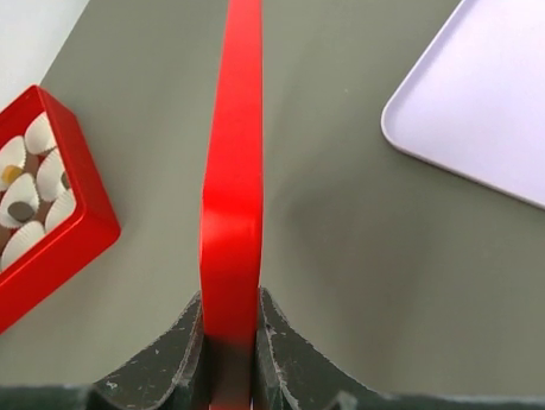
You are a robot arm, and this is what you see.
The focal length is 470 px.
For this image, is the camera closer to the spot at pixel 518,267 or not, when compared with the spot at pixel 322,82?
Yep.

Measure the spot at pixel 543,283 to the spot at pixel 30,162, straight line. Tell me briefly.
Close to 0.560 m.

The spot at pixel 30,162 and the spot at pixel 488,196: which one is nearer to the camera? Tell me briefly.
The spot at pixel 488,196, I think.

